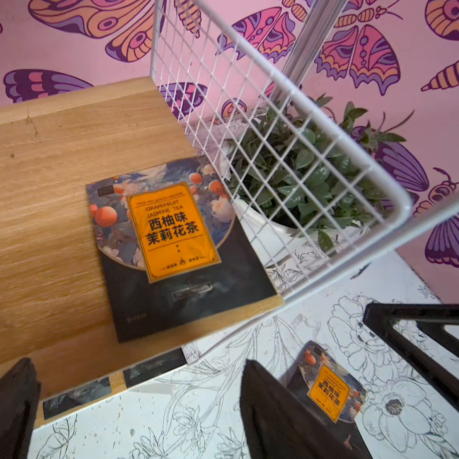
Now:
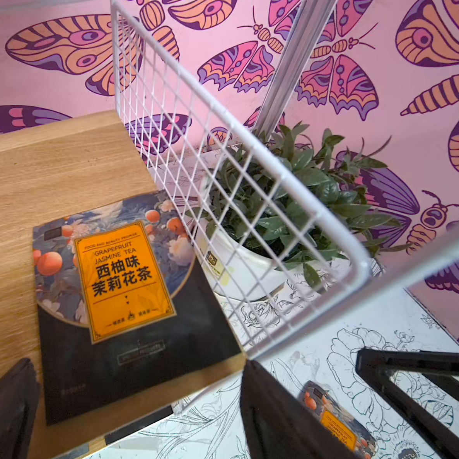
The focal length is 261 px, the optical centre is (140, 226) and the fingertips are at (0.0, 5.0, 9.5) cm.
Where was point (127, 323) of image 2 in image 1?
[179, 267]
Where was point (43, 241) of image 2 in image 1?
[97, 196]
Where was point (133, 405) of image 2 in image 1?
[187, 331]
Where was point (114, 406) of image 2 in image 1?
[172, 331]
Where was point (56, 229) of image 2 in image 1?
[108, 187]
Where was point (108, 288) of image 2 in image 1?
[160, 238]
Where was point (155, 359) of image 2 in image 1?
[204, 297]
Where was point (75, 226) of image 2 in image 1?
[125, 184]
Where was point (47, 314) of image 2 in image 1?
[108, 258]
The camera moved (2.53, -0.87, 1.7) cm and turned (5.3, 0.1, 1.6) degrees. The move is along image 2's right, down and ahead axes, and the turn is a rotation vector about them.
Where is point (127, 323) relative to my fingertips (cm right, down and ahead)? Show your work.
Match in image 1: (179, 267)
Lens distortion: small
Without the rotation = (179, 267) rotated by (-5.3, -0.1, -1.6) degrees = (181, 291)
Parallax in x = 181 − 127 = 54 px
Pixels from centre = 181 − 140 = 41 px
Depth = (focal length × move right − pixels from centre × move ahead) ÷ parallax = (261 × 2.53 − 41 × 1.7) ÷ 54 = (660.33 − 69.7) ÷ 54 = 590.63 ÷ 54 = 10.9 cm
Right of the camera ≈ -0.5 cm
Down from the camera ≈ 3.8 cm
From the fingertips = (right, down, depth) − fingertips = (-0.5, 3.8, 10.9) − (0.0, 5.0, 9.5) = (-0.5, -1.2, 1.4) cm
If I closed now, would that point be between the fingertips? no
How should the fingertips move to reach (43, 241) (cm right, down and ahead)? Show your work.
Match in image 1: (97, 196)
Lens distortion: small
Without the rotation = (97, 196) rotated by (-5.3, -0.1, -1.6) degrees = (96, 221)
Parallax in x = 96 − 43 = 53 px
Pixels from centre = 96 − 140 = -44 px
Depth = (focal length × move right − pixels from centre × move ahead) ÷ parallax = (261 × 2.53 − (-44) × 1.7) ÷ 53 = (660.33 − (-74.8)) ÷ 53 = 735.13 ÷ 53 = 13.9 cm
Right of the camera = (x − centre x) × depth ÷ focal length = (43 − 140) × 13.9 ÷ 261 = -5.2 cm
Down from the camera = (y − centre y) × depth ÷ focal length = (241 − 226) × 13.9 ÷ 261 = 0.8 cm
From the fingertips = (right, down, depth) − fingertips = (-5.2, 0.8, 13.9) − (0.0, 5.0, 9.5) = (-5.2, -4.2, 4.4) cm
If I closed now, would that point be between the fingertips? no
